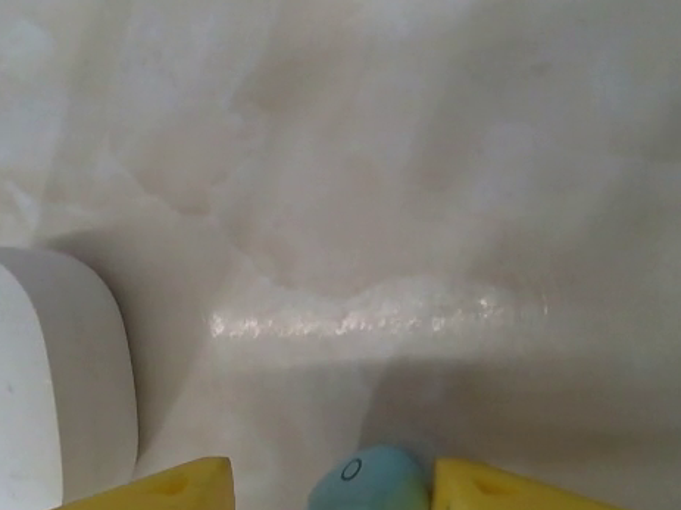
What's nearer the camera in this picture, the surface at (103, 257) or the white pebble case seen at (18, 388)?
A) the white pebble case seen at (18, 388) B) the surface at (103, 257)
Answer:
A)
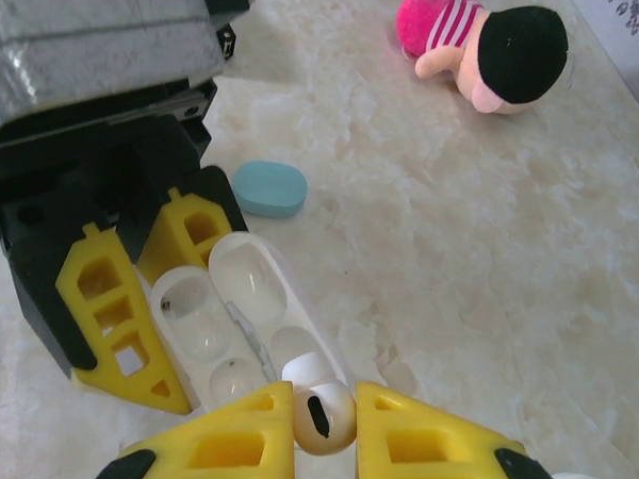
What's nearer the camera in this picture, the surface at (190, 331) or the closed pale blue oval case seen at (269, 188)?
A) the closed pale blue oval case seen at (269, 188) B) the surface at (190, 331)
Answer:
B)
